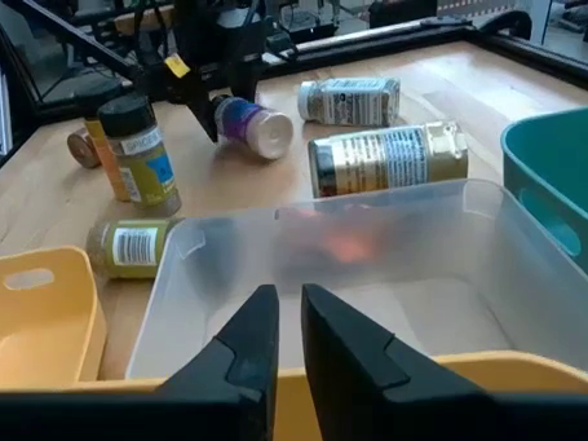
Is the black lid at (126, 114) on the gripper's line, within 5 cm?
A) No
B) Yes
A
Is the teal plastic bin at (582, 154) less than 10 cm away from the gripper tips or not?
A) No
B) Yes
A
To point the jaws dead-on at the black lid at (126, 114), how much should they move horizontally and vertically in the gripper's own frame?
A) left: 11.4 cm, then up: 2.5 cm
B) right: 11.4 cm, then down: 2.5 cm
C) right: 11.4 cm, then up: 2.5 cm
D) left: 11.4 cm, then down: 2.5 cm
A
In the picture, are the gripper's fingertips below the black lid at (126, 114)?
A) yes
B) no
A
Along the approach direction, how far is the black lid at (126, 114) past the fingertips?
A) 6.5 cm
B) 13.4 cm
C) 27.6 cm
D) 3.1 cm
C
